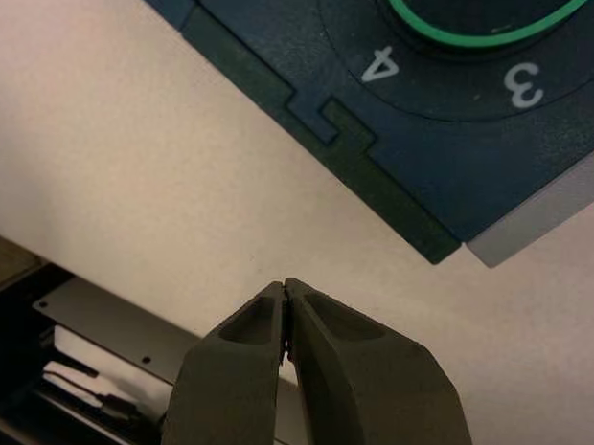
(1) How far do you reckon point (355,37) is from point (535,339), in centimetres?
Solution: Approx. 18.4 centimetres
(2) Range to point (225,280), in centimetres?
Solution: Approx. 25.5 centimetres
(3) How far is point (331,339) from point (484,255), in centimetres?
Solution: Approx. 5.5 centimetres
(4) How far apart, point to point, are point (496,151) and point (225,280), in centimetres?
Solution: Approx. 18.5 centimetres
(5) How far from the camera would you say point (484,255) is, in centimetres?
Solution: Approx. 11.7 centimetres
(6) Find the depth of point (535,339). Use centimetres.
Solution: Approx. 21.4 centimetres
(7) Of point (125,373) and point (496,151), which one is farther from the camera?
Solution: Point (125,373)
